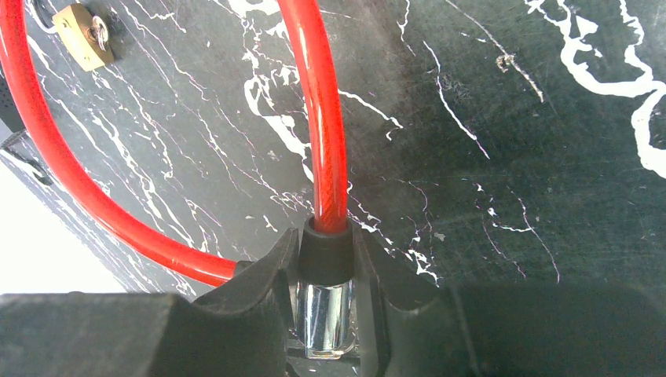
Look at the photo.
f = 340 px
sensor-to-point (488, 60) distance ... 12.1cm
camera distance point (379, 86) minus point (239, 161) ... -7.8cm
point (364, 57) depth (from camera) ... 14.4cm
